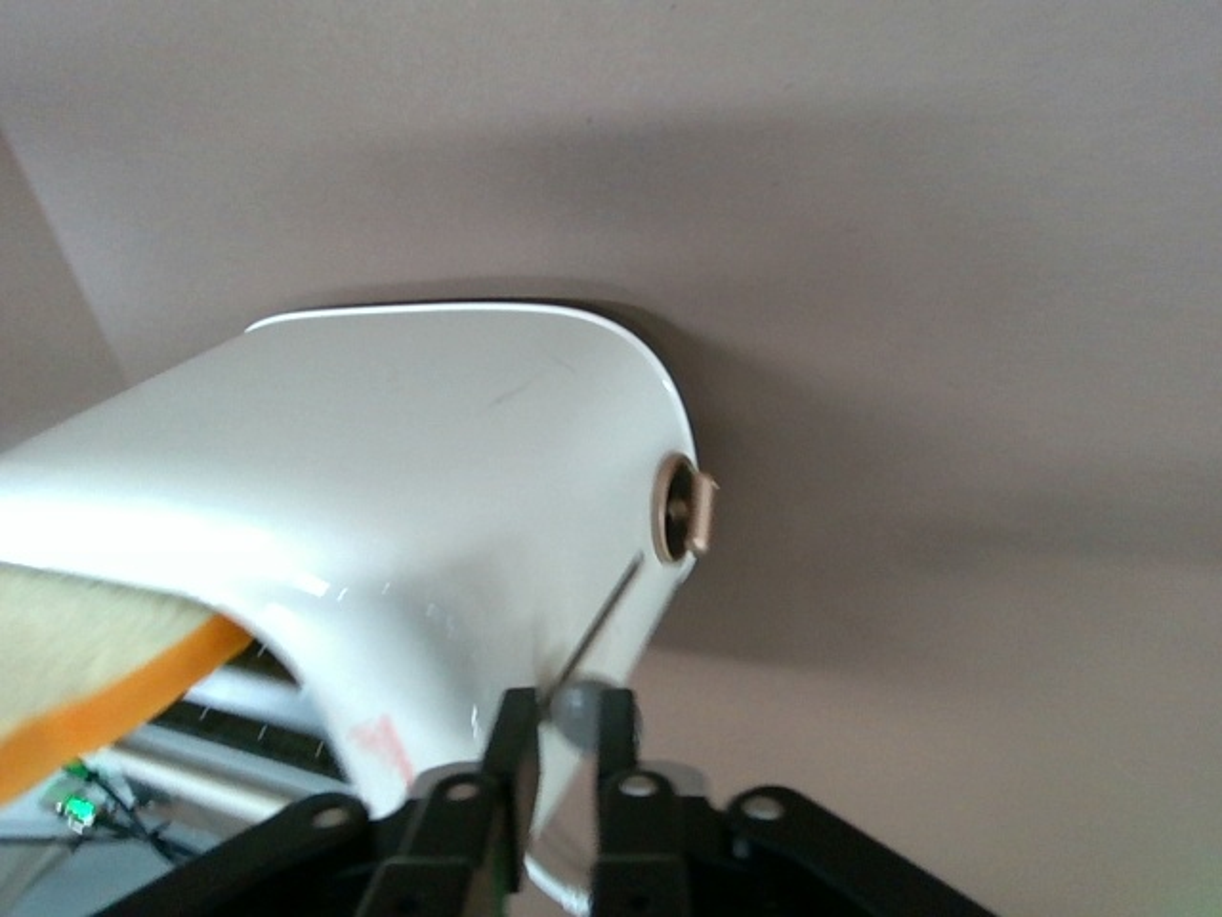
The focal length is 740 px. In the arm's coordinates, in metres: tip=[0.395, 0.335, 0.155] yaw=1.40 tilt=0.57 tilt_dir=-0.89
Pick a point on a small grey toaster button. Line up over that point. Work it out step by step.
Small grey toaster button: pixel (583, 702)
Where the gripper would land: (751, 405)
Error right in the picture ≈ -0.004 m
Error up in the picture ≈ -0.012 m
Picture right, in the arm's axes = (cos(yaw), sin(yaw)) = (cos(1.40), sin(1.40)) = (0.170, 0.985)
Picture up, in the arm's axes = (-sin(yaw), cos(yaw)) = (-0.985, 0.170)
Move = error right × picture right + error up × picture up = -0.004 × (0.170, 0.985) + (-0.012) × (-0.985, 0.170) = (0.011, -0.006) m
Target = tip + move = (0.395, 0.335) + (0.011, -0.006) = (0.406, 0.329) m
Length of the move = √(0.011² + (-0.006)²) = 0.013 m
Lined up before the move (within 0.02 m)? 0.013 < 0.02, so yes
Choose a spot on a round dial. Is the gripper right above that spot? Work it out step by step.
Round dial: pixel (682, 518)
Where the gripper would land: (751, 405)
Error right in the picture ≈ -0.011 m
Error up in the picture ≈ -0.024 m
Picture right, in the arm's axes = (cos(yaw), sin(yaw)) = (cos(1.40), sin(1.40)) = (0.170, 0.985)
Picture up, in the arm's axes = (-sin(yaw), cos(yaw)) = (-0.985, 0.170)
Move = error right × picture right + error up × picture up = -0.011 × (0.170, 0.985) + (-0.024) × (-0.985, 0.170) = (0.022, -0.015) m
Target = tip + move = (0.395, 0.335) + (0.022, -0.015) = (0.417, 0.320) m
Length of the move = √(0.022² + (-0.015)²) = 0.027 m
Lined up (within 0.02 m)? 0.027 ≥ 0.02, so no
